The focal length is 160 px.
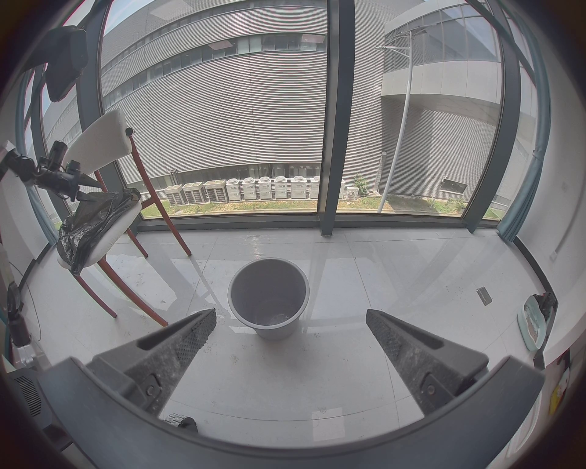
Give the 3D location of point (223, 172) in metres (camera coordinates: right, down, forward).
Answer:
(-0.395, -0.358, 0.836)

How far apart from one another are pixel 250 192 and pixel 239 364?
848mm

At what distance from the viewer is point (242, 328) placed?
0.53 m

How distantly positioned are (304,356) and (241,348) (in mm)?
221

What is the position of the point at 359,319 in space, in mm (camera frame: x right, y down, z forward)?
(261, 329, 551)

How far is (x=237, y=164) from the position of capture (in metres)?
0.81

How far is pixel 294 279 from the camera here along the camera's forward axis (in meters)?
0.49

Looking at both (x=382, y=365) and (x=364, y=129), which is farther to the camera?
(x=364, y=129)

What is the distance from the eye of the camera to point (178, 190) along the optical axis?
34.57 inches

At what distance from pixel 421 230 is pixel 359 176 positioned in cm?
63.4

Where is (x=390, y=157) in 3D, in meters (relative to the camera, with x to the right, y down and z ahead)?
(0.577, -0.460, 0.785)

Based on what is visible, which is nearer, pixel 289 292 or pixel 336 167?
pixel 289 292

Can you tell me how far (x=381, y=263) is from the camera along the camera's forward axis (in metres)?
0.75

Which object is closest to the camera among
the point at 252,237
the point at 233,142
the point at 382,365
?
the point at 382,365

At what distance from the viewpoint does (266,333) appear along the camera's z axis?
1.359 feet

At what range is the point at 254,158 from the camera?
793 millimetres

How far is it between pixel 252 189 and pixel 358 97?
2.507 feet

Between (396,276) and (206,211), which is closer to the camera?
(396,276)

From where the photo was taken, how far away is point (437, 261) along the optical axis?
73.8cm

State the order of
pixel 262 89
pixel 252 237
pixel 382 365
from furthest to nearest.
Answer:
1. pixel 252 237
2. pixel 262 89
3. pixel 382 365

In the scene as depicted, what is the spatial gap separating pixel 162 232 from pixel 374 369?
4.642 feet

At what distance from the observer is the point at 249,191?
916 mm

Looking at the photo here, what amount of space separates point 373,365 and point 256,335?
17.06 inches
